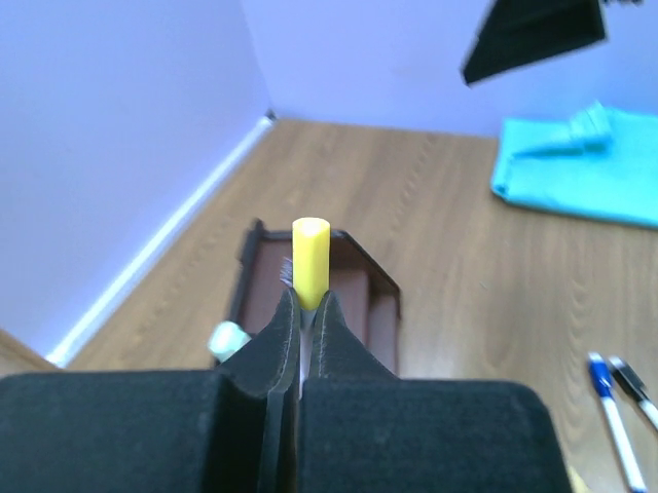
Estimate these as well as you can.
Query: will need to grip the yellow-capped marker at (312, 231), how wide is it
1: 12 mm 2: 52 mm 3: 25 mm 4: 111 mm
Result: 1: 12 mm
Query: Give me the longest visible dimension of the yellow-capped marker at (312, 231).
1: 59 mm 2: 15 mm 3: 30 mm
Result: 3: 30 mm
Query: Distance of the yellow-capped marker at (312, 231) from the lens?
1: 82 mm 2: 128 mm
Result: 2: 128 mm
